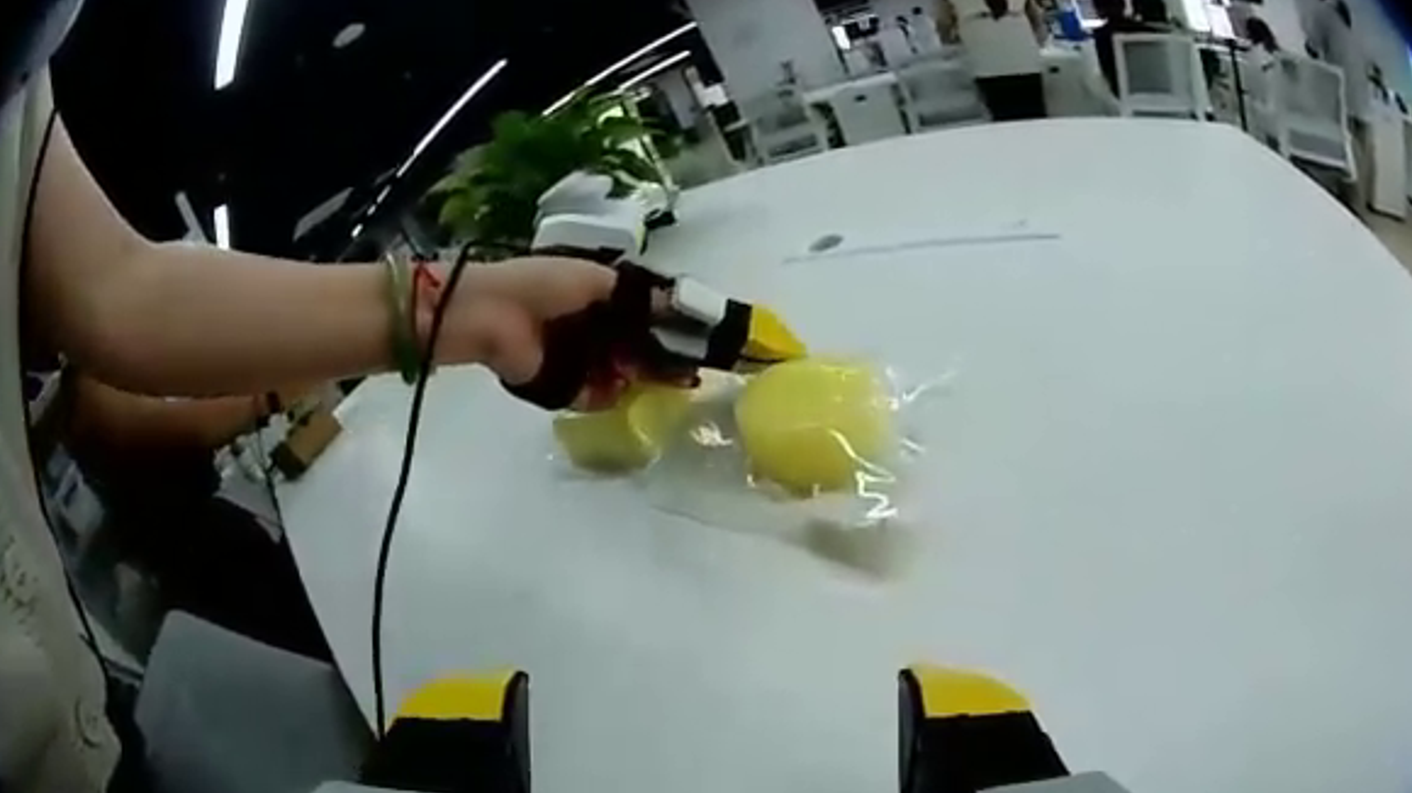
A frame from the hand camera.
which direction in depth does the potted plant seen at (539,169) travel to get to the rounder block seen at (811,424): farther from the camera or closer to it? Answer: closer
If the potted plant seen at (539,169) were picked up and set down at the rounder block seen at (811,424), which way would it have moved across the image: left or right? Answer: right
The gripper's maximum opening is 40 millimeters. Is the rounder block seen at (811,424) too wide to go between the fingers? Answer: yes
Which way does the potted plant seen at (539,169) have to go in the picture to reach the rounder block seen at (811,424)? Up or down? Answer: down
